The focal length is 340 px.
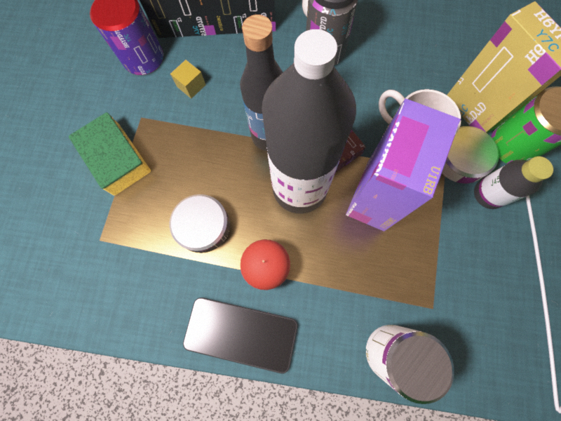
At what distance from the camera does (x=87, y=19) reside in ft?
2.075

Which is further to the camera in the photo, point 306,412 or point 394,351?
point 306,412

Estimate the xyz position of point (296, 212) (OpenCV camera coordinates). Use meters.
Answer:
(0.024, 0.003, 0.523)

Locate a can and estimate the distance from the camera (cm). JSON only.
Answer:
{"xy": [199, 224], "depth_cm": 49.3}

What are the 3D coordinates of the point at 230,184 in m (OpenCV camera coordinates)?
(-0.081, -0.042, 0.544)

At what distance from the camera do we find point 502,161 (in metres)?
0.545

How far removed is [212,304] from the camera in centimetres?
49.0

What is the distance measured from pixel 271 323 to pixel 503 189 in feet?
1.225

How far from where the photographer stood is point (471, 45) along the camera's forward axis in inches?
23.66

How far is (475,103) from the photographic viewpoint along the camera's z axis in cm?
52.6

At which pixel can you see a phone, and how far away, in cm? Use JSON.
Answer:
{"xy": [240, 335], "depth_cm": 47.9}

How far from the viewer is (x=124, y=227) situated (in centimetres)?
53.0

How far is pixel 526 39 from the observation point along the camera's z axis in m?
0.407

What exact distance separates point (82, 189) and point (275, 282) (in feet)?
1.154

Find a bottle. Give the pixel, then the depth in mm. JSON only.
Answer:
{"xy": [307, 123], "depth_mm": 284}

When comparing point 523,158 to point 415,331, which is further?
point 523,158

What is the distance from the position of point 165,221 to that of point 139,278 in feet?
0.308

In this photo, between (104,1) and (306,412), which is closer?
(104,1)

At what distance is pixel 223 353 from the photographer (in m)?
0.473

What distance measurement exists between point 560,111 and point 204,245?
0.511 meters
